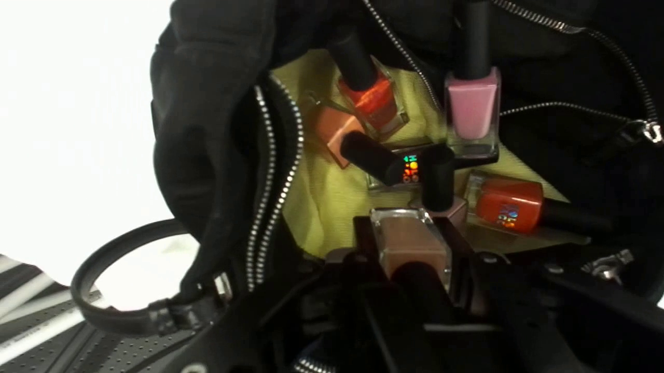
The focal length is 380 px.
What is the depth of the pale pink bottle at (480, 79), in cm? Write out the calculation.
True span ≈ 2.6 cm
Endpoints: (446, 79), (500, 79)
Apparent span = 500 - 446 = 54 px
Depth = focal length · true span / apparent span = 380 · 2.6 / 54 = 18.3 cm
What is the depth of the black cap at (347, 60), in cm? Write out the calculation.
True span ≈ 1.6 cm
Endpoints: (337, 66), (366, 51)
Apparent span = √((366 - 337)² + (66 - 51)²) = 33 px
Depth = focal length · true span / apparent span = 380 · 1.6 / 33 = 18.4 cm
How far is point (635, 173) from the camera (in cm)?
21.5
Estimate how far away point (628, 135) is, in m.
0.21
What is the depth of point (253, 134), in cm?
12.1
